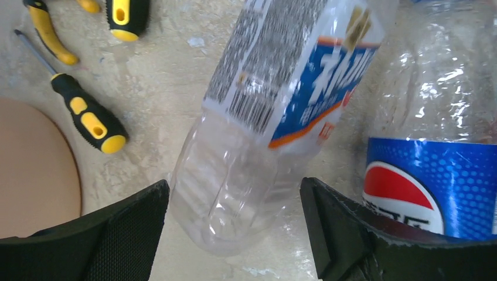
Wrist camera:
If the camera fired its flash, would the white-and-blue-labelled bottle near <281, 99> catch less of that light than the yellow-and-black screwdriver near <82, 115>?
No

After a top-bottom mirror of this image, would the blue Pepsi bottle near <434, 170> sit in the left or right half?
Right

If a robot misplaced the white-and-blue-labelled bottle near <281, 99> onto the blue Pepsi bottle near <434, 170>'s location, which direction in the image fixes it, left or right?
Left

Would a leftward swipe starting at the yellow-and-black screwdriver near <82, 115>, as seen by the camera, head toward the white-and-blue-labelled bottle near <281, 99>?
No

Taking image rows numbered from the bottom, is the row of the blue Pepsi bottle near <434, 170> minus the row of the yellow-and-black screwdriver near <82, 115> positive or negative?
Negative

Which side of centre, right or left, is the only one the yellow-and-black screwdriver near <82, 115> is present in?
Left

